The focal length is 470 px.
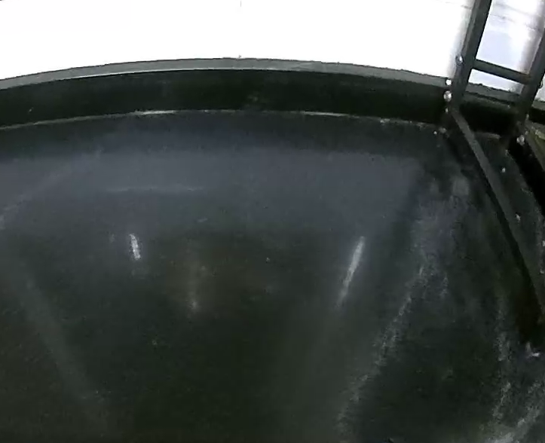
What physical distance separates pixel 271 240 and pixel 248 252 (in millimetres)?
14

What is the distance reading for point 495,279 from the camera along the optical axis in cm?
25.2

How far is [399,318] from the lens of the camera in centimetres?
21.6

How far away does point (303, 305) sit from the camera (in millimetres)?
204

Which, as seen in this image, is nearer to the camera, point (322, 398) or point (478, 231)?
point (322, 398)

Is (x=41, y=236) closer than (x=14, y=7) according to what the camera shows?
Yes

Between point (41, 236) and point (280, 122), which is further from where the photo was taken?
point (280, 122)

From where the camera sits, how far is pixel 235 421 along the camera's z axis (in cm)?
17.0

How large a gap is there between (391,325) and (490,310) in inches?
2.79

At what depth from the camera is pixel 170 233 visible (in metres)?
0.23

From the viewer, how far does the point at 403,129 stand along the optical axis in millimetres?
330

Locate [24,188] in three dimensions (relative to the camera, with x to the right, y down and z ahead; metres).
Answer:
(-0.146, -0.025, 0.248)

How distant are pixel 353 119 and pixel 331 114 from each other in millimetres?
16

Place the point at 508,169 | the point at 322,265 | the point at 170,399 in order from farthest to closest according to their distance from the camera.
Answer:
the point at 508,169, the point at 322,265, the point at 170,399

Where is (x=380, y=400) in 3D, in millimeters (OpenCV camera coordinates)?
(51, 77, 192)

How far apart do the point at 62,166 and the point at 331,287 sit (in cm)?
17.7

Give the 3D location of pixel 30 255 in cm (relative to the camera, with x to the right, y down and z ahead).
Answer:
(-12.2, 1.4, 21.0)

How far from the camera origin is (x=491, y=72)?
0.34 m

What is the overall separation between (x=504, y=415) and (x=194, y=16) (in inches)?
12.66

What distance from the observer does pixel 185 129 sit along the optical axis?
11.55 inches

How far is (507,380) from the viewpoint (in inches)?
8.22

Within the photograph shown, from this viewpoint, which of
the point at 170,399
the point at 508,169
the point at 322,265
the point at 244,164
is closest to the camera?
the point at 170,399

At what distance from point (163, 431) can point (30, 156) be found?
0.21 meters
